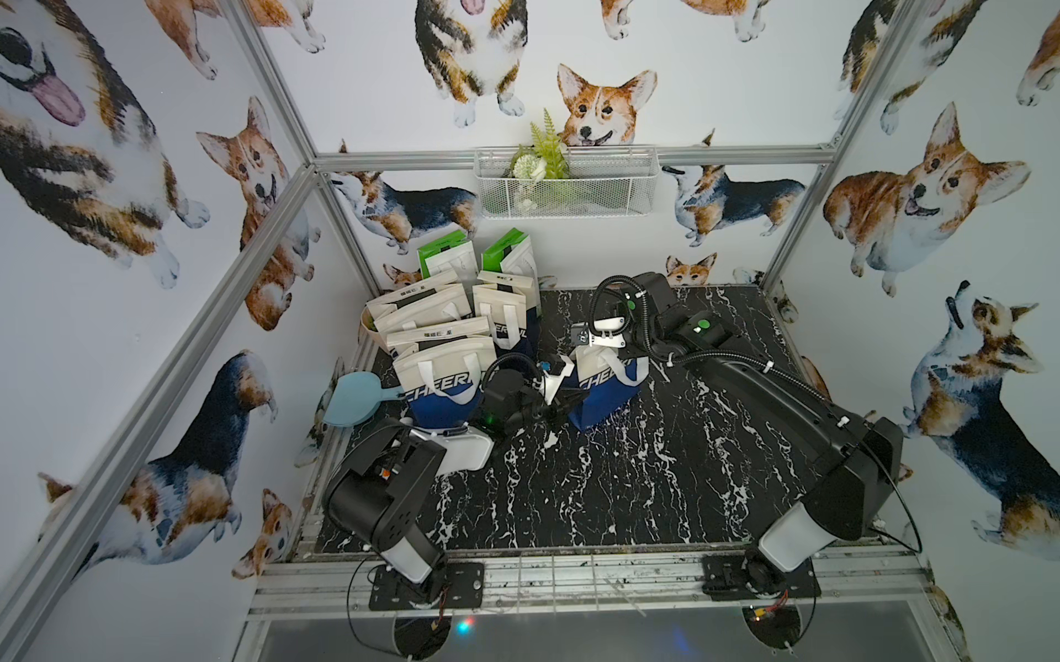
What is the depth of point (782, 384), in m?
0.492
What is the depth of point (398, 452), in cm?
52.3
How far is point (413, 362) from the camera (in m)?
0.777
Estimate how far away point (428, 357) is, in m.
0.789
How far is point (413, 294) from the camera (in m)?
0.854
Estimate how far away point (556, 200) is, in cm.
89.5
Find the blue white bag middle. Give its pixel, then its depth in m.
(441, 371), 0.824 m
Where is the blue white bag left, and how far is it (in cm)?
(444, 299), 88.1 cm
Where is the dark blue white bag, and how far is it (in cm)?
(499, 299), 86.7 cm
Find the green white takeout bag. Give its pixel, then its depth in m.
(454, 254), 0.965 m
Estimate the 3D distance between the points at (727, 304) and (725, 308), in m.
0.022
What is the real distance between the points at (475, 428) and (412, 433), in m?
0.166
